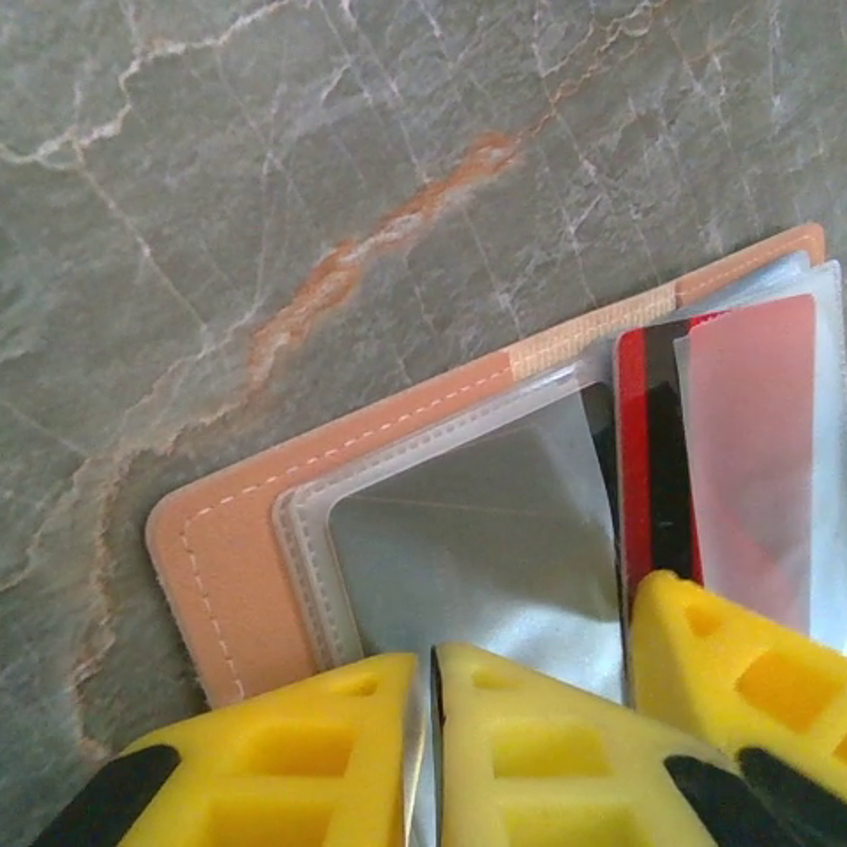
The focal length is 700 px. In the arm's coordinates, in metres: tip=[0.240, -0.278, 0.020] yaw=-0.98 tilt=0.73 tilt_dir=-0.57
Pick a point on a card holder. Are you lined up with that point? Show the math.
Card holder: pixel (230, 574)
Spot straight below the gripper: (368, 652)
Offset right in the picture ≈ -0.021 m
Offset up in the picture ≈ 0.018 m
Picture right, in the arm's axes = (cos(yaw), sin(yaw)) = (cos(-0.98), sin(-0.98)) = (0.557, -0.830)
Picture up, in the arm's axes = (-sin(yaw), cos(yaw)) = (0.830, 0.557)
Move = offset right × picture right + offset up × picture up = -0.021 × (0.557, -0.830) + 0.018 × (0.830, 0.557) = (0.003, 0.027) m
Target = tip + move = (0.240, -0.278) + (0.003, 0.027) = (0.243, -0.251) m
Distance to move = √(0.003² + 0.027²) = 0.027 m
Lined up (within 0.02 m)? 0.027 ≥ 0.02, so no
